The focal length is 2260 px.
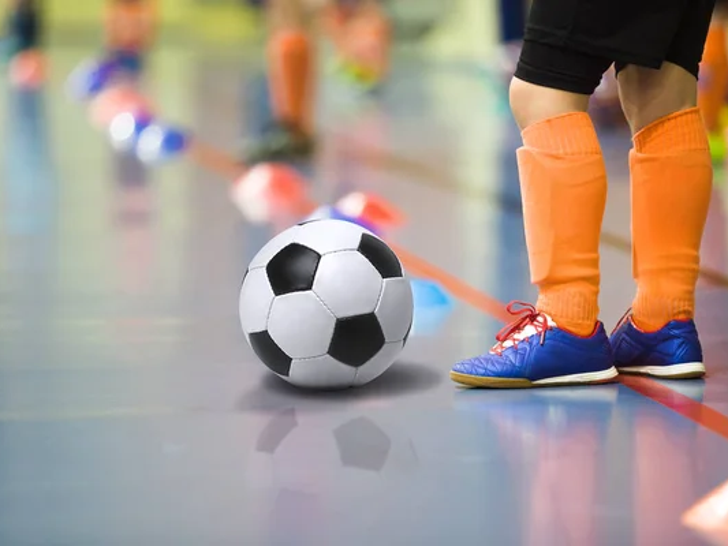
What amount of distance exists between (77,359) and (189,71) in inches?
602

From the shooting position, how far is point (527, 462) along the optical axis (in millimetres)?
3540

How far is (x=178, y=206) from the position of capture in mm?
8131

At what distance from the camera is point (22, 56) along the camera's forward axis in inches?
699

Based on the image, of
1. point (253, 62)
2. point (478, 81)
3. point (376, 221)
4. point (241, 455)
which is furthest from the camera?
point (253, 62)

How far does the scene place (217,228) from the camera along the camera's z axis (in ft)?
24.2

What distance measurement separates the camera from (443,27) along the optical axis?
2315cm

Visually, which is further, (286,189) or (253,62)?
(253,62)

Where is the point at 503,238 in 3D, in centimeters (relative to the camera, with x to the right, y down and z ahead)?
(44, -11, 721)

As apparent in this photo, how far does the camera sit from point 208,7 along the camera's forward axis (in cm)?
2745

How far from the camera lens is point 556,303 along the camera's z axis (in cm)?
434

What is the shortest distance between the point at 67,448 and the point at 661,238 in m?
1.37

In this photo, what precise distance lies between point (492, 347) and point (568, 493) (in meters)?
1.45

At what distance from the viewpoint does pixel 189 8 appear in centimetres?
2716

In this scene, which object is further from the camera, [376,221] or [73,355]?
[376,221]

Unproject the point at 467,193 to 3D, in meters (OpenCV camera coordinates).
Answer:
(0.41, -0.31, 8.89)

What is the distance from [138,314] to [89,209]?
2592mm

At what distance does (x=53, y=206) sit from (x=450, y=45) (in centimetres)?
1483

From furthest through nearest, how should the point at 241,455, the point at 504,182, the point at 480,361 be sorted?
1. the point at 504,182
2. the point at 480,361
3. the point at 241,455

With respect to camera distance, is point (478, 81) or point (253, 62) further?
point (253, 62)

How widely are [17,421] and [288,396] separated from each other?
1.85ft

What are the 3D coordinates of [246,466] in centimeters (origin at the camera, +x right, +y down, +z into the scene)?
(-18, 30, 351)

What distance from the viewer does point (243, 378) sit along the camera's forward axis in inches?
176
